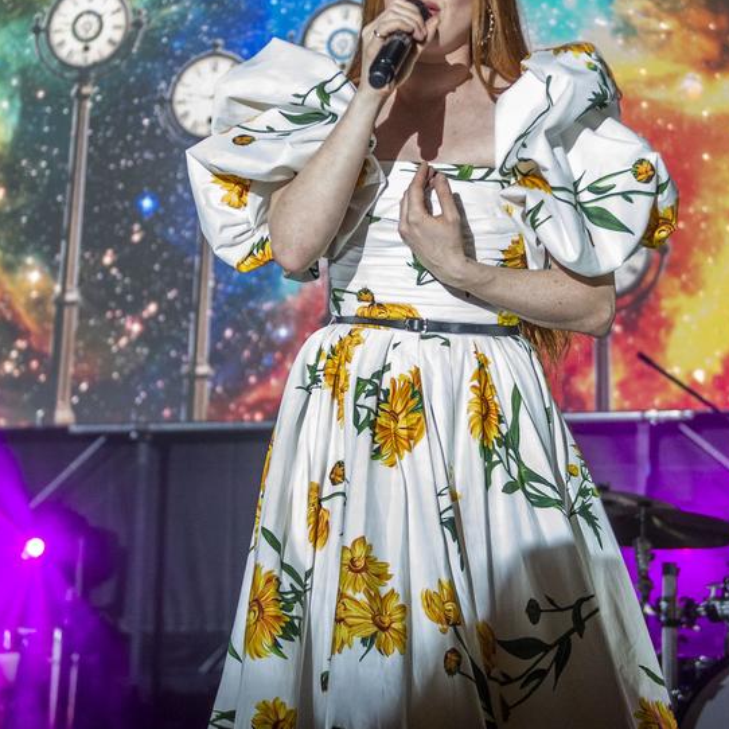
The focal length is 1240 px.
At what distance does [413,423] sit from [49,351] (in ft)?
10.2

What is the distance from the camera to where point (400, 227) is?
4.35ft

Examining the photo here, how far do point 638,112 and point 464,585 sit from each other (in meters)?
2.96

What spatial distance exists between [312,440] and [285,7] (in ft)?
10.3

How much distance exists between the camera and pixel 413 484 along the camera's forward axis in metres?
1.22

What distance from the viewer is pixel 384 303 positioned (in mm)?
1364

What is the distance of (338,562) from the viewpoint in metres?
1.22

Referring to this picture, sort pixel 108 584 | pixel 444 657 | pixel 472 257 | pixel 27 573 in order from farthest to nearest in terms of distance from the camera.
pixel 108 584, pixel 27 573, pixel 472 257, pixel 444 657

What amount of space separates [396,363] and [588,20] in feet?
9.60

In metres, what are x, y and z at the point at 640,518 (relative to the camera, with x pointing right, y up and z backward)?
(0.72, -0.40, -3.24)

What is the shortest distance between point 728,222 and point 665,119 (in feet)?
1.25

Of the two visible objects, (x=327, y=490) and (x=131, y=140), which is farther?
(x=131, y=140)

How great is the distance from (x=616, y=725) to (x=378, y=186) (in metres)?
0.63

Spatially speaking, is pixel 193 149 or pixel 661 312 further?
pixel 661 312

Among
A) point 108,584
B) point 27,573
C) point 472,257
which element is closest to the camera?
point 472,257

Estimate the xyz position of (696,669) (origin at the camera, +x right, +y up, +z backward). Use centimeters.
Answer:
(86, -79, -326)

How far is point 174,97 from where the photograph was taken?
4194 mm

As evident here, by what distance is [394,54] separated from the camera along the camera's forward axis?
1.30 metres

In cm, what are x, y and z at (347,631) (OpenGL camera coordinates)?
(-2, -25, -116)

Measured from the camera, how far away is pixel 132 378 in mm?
4057

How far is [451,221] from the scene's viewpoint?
1305mm

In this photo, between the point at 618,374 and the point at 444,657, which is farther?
the point at 618,374

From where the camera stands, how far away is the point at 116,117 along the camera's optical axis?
4.23 meters
